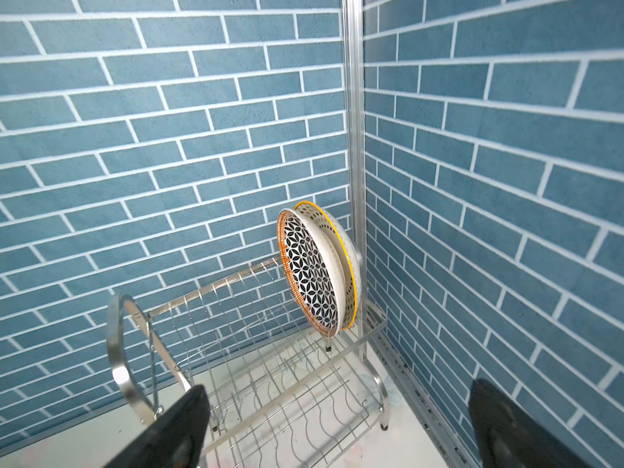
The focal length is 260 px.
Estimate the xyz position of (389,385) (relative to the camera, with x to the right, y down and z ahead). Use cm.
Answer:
(19.2, 35.1, 62.8)

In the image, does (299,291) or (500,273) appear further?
(299,291)

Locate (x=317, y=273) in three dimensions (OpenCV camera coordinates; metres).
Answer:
(0.012, 0.064, 0.447)

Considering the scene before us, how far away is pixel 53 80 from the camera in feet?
1.436

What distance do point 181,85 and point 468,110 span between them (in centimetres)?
46.9

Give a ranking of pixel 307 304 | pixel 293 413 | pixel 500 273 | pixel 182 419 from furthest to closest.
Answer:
pixel 293 413 > pixel 307 304 > pixel 500 273 > pixel 182 419

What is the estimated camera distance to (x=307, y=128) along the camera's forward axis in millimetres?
593

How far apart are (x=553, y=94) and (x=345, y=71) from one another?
0.411m

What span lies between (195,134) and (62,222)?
0.281 m

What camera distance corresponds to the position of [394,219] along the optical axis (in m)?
0.572

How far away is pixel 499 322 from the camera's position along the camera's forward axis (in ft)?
1.196

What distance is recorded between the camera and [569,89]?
0.229m

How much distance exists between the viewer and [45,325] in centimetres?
58.8

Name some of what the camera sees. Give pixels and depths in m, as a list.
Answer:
- yellow-rimmed plate (346, 259): 0.348 m

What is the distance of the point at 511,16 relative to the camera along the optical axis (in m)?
0.263

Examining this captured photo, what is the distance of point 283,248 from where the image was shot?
19.16 inches

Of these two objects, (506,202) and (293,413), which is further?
(293,413)

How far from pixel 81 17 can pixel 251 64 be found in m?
0.239
